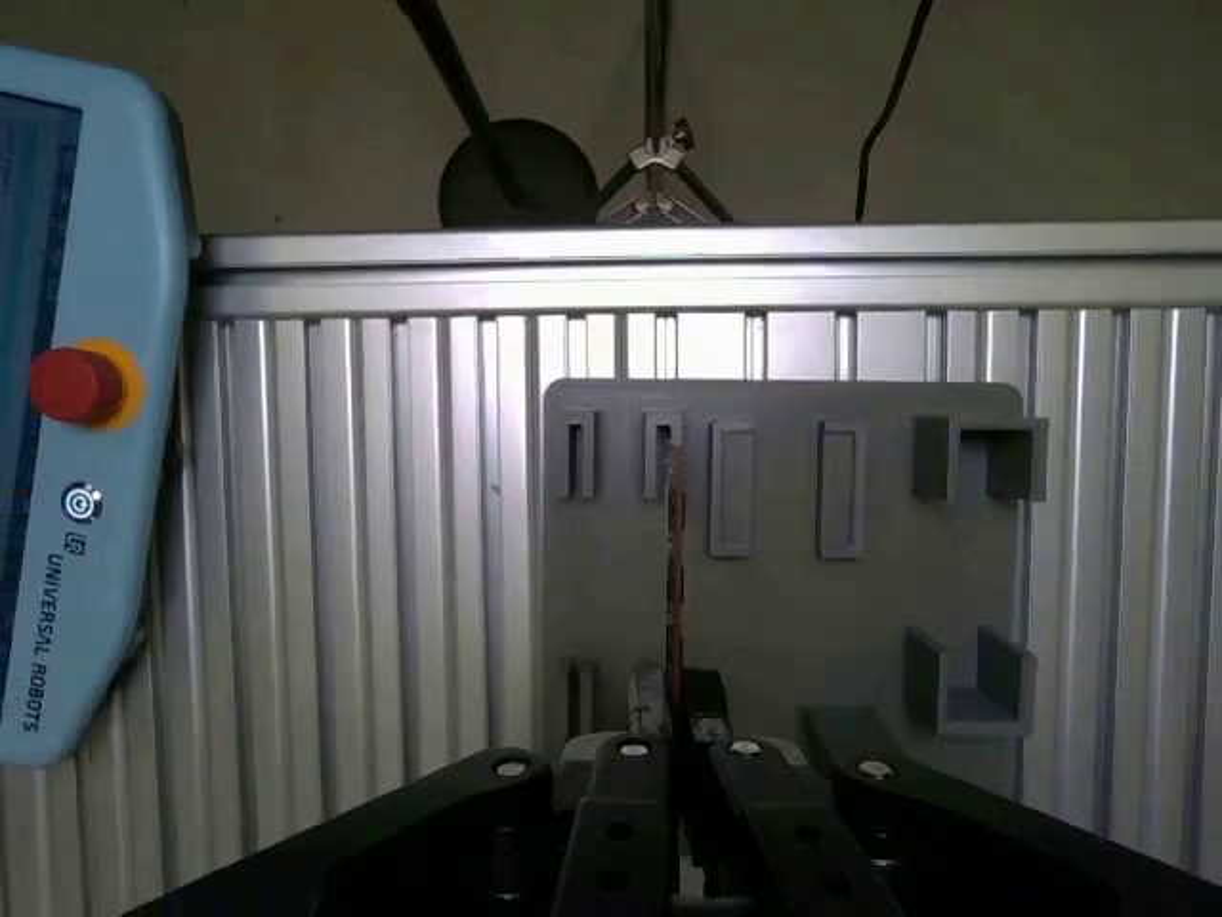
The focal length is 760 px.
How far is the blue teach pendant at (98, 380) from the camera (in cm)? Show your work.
Physical size ~ 26.2 cm
Edges: (98, 65), (98, 705)
Size in the image = 705 - 65 = 640 px
Depth = focal length * physical size / size in the image = 760 * 26.2 / 640 = 31.1 cm
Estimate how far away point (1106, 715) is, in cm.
33.7
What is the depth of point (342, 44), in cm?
118.5
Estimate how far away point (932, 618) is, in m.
0.33
